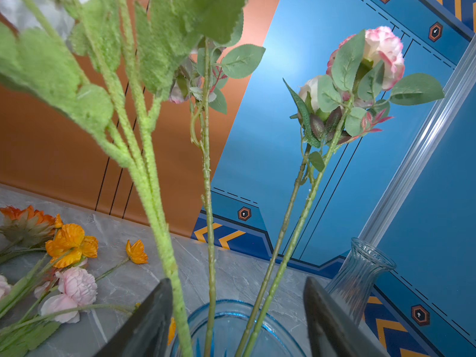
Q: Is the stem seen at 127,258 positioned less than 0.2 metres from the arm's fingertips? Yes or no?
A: no
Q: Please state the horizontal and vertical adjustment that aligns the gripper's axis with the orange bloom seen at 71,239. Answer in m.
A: It's 0.268 metres left and 0.147 metres down.
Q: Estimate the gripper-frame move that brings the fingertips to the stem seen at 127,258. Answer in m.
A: Shift 0.237 metres left, 0.261 metres down and 0.253 metres forward.
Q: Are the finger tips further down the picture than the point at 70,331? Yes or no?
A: No.
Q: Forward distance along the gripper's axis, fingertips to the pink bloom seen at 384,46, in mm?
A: That'd be 175 millimetres.
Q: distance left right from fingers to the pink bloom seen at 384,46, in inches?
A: It comes to 6.0 inches right.
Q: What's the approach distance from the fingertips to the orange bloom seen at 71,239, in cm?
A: Still 18.9 centimetres.
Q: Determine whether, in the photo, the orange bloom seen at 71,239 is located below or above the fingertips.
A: In the photo, the orange bloom seen at 71,239 is above the fingertips.
